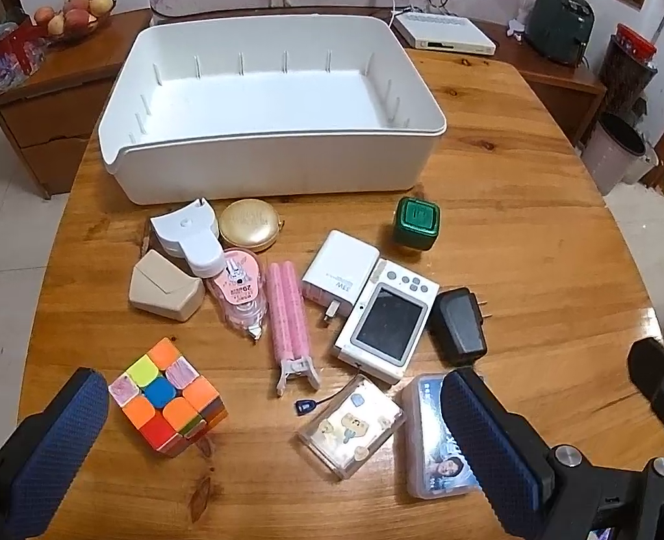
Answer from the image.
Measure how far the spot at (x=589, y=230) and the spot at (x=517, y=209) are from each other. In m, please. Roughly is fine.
0.11 m
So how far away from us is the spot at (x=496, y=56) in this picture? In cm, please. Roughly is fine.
117 cm
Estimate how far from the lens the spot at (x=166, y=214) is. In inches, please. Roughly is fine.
14 in
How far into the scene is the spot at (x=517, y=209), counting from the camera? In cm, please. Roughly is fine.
40 cm
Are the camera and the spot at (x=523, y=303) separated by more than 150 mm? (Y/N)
Y
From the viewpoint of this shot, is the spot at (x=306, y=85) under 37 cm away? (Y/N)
N
